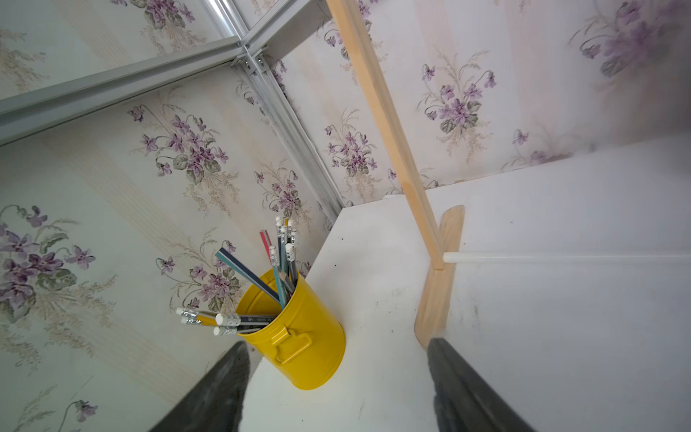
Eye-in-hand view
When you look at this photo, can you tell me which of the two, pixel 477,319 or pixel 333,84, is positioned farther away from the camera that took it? pixel 333,84
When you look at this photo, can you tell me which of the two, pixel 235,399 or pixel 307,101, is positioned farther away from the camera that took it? pixel 307,101
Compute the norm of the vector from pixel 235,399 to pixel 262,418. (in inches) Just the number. 11.4
